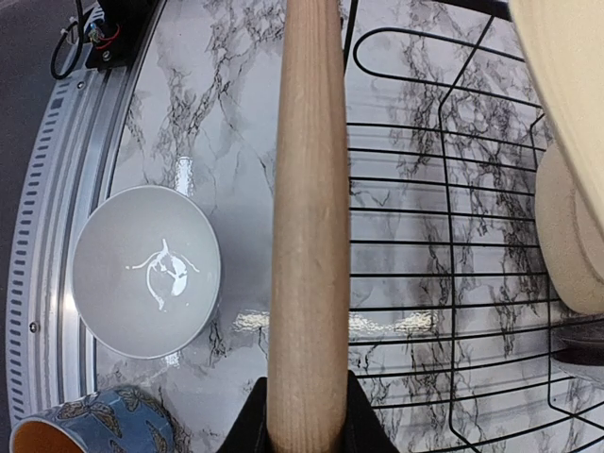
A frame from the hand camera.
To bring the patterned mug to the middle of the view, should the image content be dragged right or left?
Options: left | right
right
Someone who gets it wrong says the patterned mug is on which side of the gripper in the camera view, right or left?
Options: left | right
right
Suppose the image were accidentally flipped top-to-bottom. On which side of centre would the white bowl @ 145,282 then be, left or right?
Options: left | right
left
